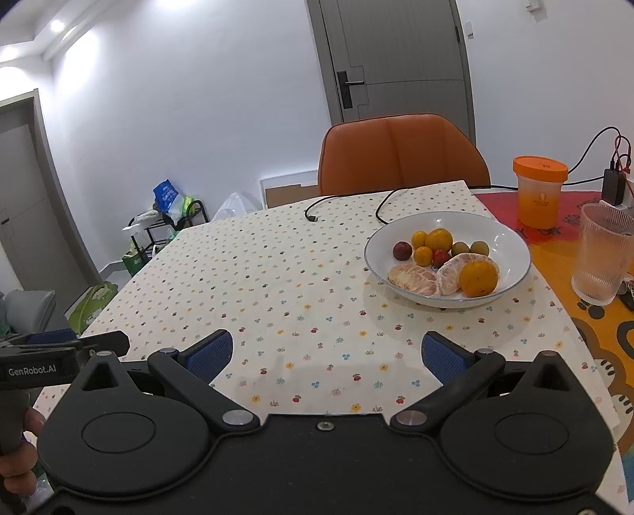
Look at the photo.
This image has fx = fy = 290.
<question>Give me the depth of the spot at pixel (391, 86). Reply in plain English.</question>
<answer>The depth of the spot at pixel (391, 86) is 1.467 metres.</answer>
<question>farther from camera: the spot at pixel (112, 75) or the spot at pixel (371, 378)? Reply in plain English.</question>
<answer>Of the spot at pixel (112, 75) and the spot at pixel (371, 378), the more remote from the camera is the spot at pixel (112, 75).</answer>
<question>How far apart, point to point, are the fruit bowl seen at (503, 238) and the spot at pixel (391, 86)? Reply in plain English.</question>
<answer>The fruit bowl seen at (503, 238) and the spot at pixel (391, 86) are 1.506 metres apart.</answer>
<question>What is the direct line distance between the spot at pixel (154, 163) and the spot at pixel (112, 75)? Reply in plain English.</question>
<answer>The actual distance between the spot at pixel (154, 163) and the spot at pixel (112, 75) is close to 0.858 metres.</answer>
